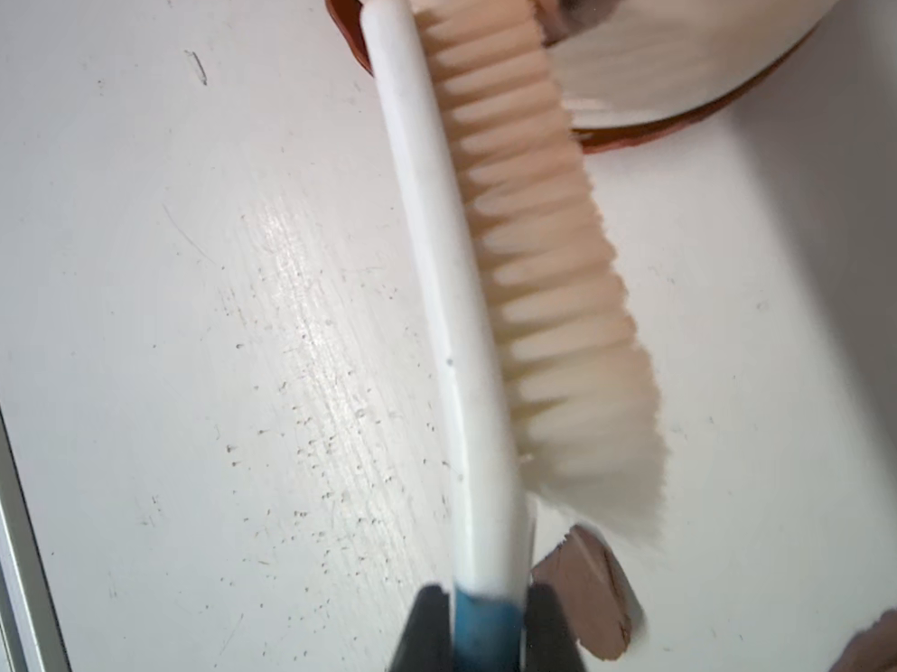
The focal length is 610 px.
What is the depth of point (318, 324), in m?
0.265
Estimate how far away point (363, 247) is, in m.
0.263
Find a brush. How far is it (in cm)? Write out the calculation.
Pixel: (545, 375)
Endpoints: (441, 407), (654, 383)
Apparent span = √((654 - 441)² + (407 - 383)²) = 214 px
Real span ≈ 3.0 cm
Distance = focal length · real span / apparent span = 610 · 3.0 / 214 = 8.6 cm
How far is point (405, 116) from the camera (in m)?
0.094
